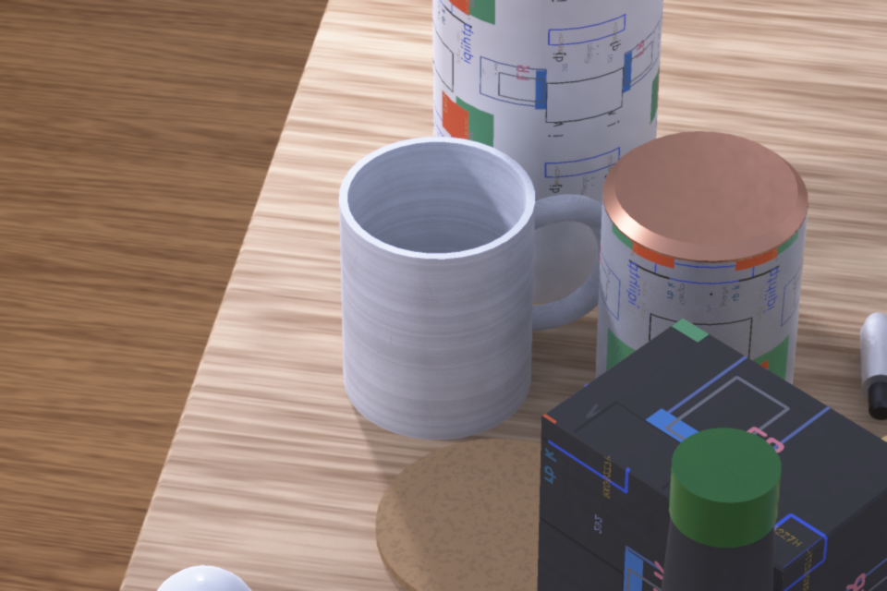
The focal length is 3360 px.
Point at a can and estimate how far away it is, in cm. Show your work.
Pixel: (702, 247)
Edge pixels: (601, 252), (803, 260)
Span in the image = sqrt((803 - 601)**2 + (260 - 252)**2) = 202 px
Real span ~ 7.3 cm
Depth = focal length * real span / span in the image = 3360 * 7.3 / 202 = 121.4 cm
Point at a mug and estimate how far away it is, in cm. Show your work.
Pixel: (446, 309)
Edge pixels: (470, 140), (470, 435)
Span in the image = 435 - 140 = 295 px
Real span ~ 11.1 cm
Depth = focal length * real span / span in the image = 3360 * 11.1 / 295 = 126.4 cm
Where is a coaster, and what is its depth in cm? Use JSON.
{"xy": [464, 518], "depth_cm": 123.0}
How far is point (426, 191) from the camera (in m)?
1.28
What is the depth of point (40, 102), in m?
2.48
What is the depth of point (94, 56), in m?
2.52
